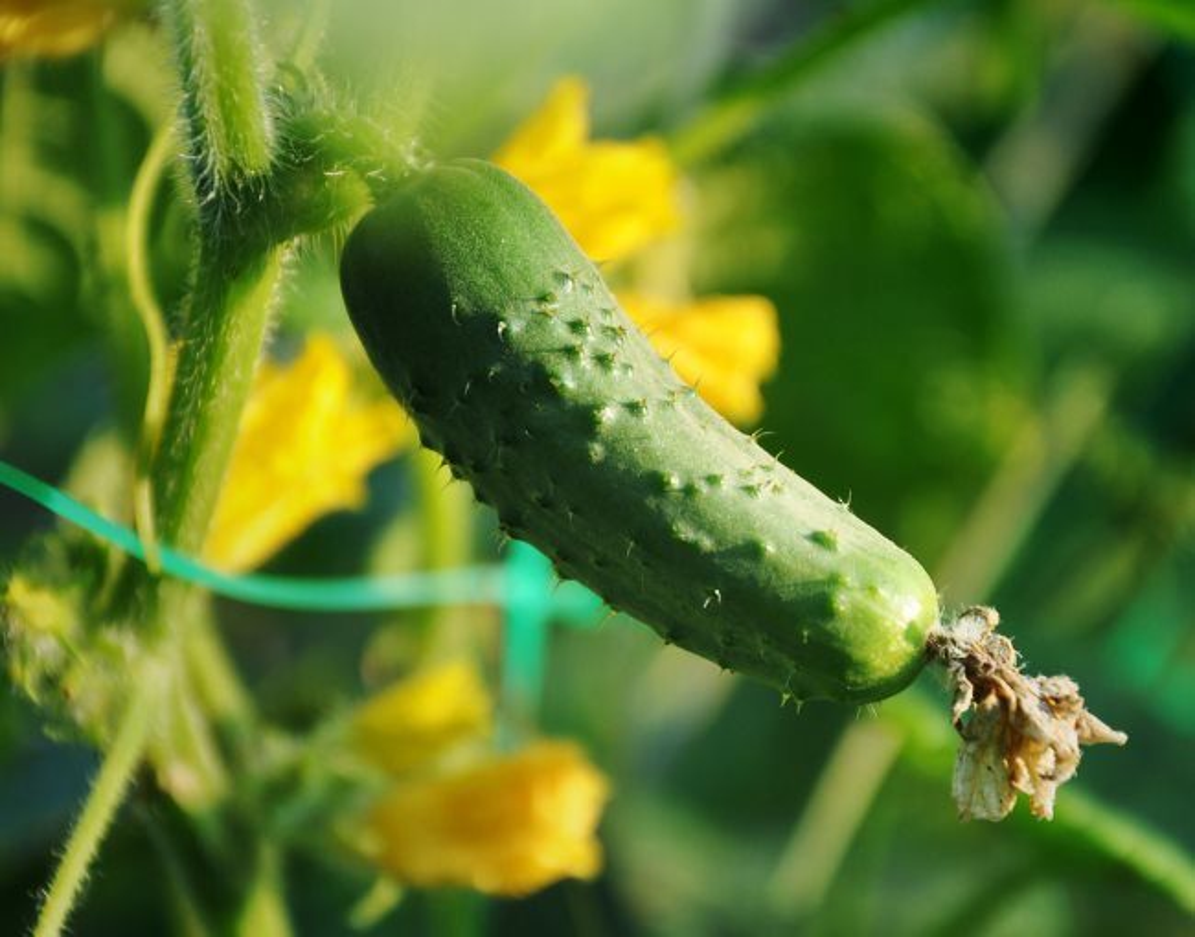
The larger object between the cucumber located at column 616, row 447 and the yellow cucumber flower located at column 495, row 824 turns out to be the cucumber.
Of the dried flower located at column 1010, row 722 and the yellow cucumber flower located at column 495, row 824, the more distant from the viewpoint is the yellow cucumber flower.
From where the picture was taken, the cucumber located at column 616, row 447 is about 31 centimetres away.
